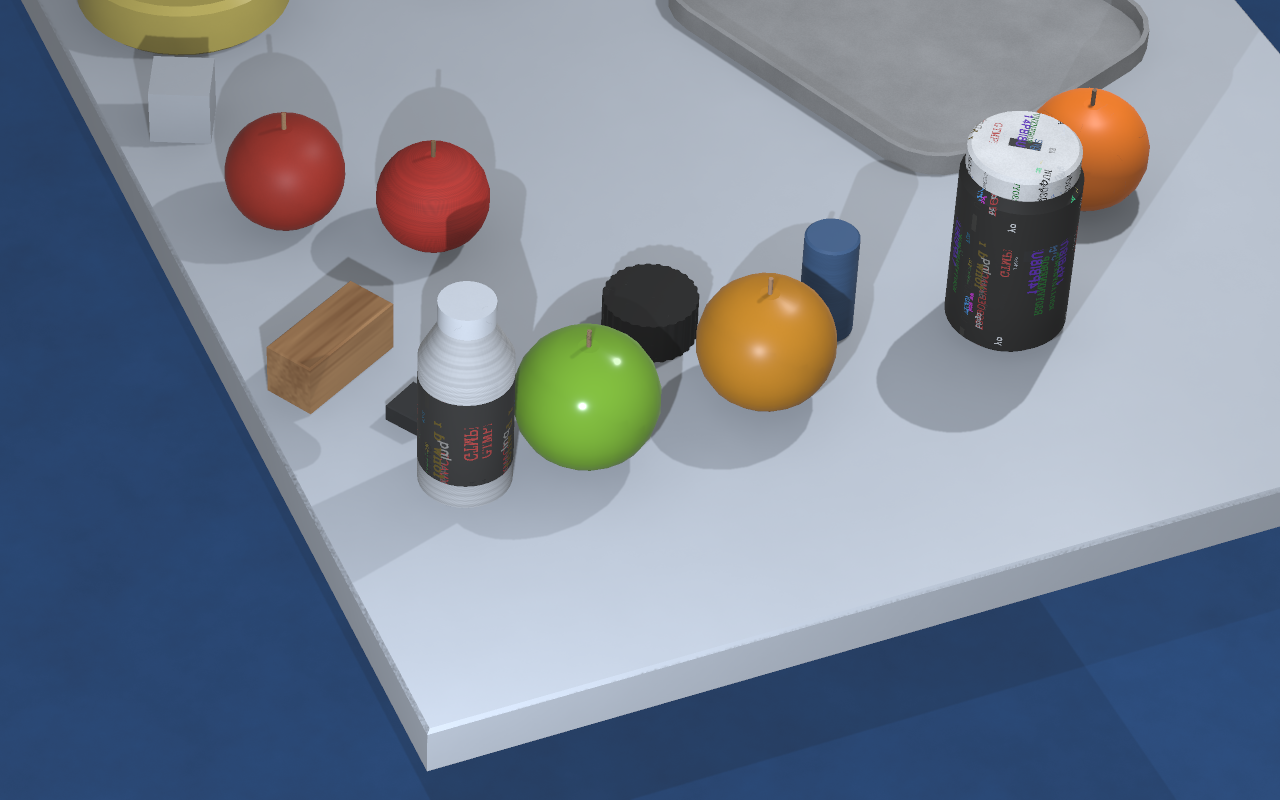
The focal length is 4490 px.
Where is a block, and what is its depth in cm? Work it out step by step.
Position in the image: (330, 347)
Opposite edges: (273, 393), (386, 301)
Size in the image = √((386 − 273)² + (393 − 301)²) = 146 px
Physical size ≈ 7.7 cm
Depth = focal length × physical size ÷ size in the image = 4490 × 7.7 ÷ 146 = 236.8 cm
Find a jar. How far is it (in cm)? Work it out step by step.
Position in the image: (1014, 231)
Opposite edges: (998, 350), (1030, 112)
Size in the image = √((1030 − 998)² + (350 − 112)²) = 240 px
Physical size ≈ 13.1 cm
Depth = focal length × physical size ÷ size in the image = 4490 × 13.1 ÷ 240 = 245.1 cm
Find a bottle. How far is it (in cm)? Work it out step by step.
Position in the image: (465, 400)
Opposite edges: (417, 394), (514, 394)
Size in the image = 514 − 417 = 97 px
Physical size ≈ 4.9 cm
Depth = focal length × physical size ÷ size in the image = 4490 × 4.9 ÷ 97 = 226.8 cm
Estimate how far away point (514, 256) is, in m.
2.442
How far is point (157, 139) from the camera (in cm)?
250.2
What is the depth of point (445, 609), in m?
2.242
